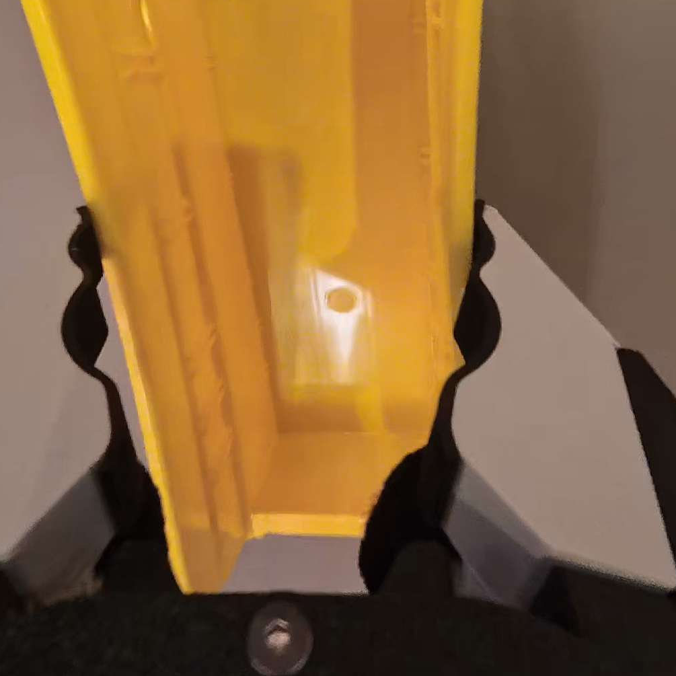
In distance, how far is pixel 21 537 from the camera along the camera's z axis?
0.06 meters

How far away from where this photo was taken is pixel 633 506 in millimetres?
73

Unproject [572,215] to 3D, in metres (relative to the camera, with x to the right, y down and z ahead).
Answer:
(0.091, -0.051, 0.220)

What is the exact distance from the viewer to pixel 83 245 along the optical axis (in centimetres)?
10.9

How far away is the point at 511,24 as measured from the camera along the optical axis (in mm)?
185

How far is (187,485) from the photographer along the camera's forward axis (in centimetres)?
18.6

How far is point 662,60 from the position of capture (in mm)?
187

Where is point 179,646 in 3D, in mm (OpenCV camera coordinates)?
(-15, 27, 52)

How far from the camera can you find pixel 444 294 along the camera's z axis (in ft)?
0.46

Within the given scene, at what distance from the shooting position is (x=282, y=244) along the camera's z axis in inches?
9.03

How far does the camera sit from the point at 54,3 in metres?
0.11
